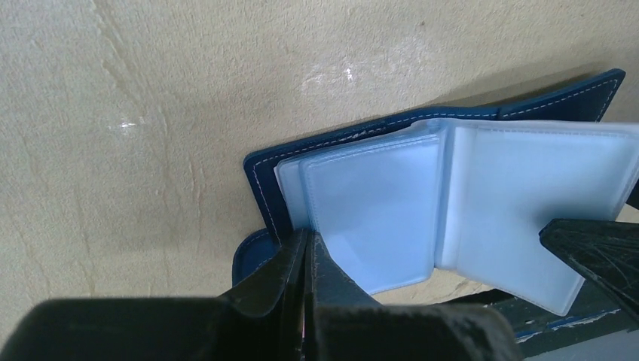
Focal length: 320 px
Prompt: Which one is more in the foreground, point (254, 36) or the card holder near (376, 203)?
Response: point (254, 36)

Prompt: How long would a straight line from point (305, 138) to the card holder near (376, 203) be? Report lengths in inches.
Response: 1.7

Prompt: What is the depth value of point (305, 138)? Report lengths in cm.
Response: 12.7

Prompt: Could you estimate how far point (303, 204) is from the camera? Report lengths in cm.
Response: 13.6

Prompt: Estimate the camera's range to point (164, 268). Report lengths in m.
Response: 0.151

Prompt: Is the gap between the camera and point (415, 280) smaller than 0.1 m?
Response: No.

